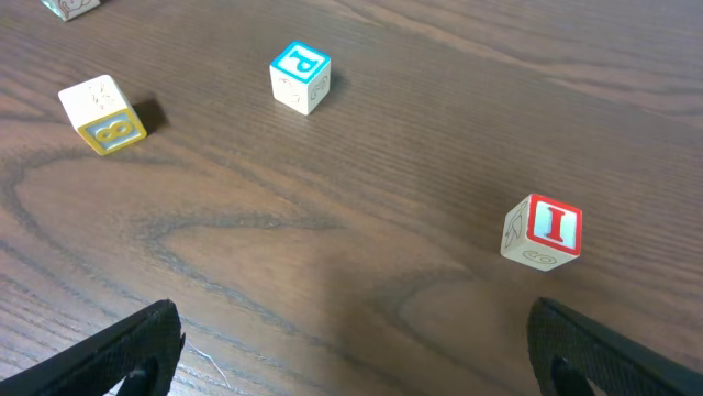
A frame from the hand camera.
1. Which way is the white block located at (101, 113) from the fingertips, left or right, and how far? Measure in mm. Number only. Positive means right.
-141
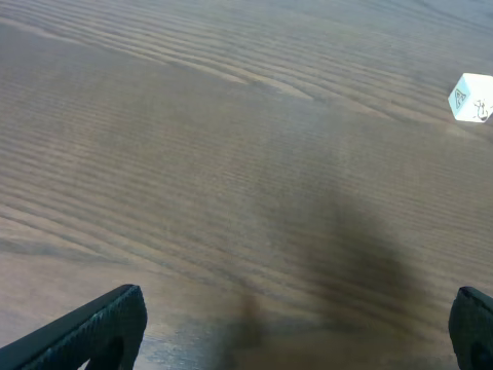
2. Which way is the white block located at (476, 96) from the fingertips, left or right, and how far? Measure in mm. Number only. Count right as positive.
156
